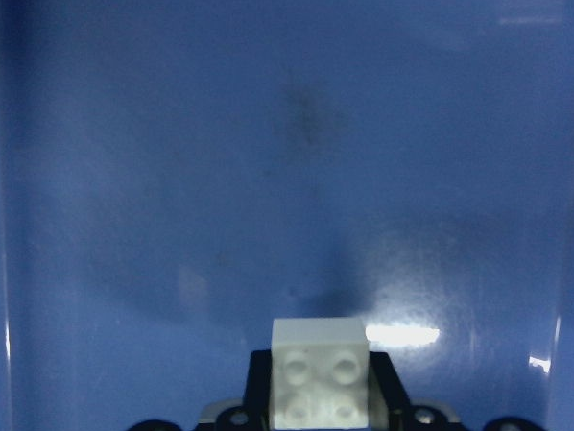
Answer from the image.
Query: How far off is pixel (x=234, y=72) from pixel (x=437, y=16)? Give it in millimeters.
Result: 79 millimeters
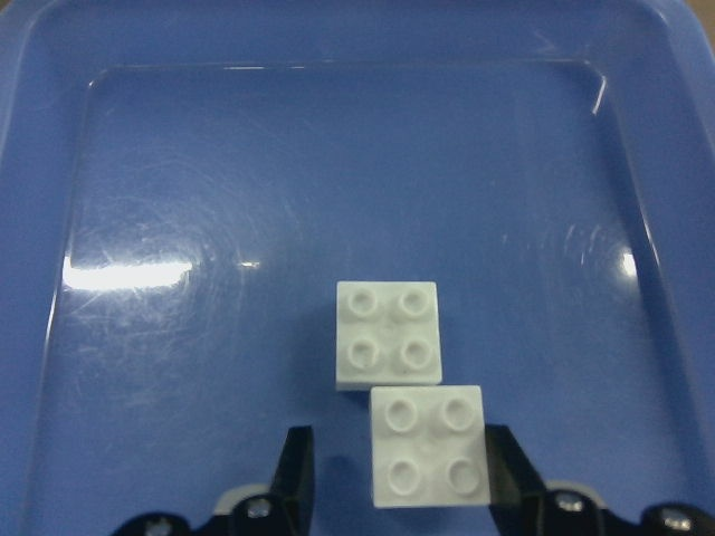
Query: How far off is pixel (x=251, y=219) from pixel (x=656, y=236)? Give it in millimeters.
Result: 152 millimeters
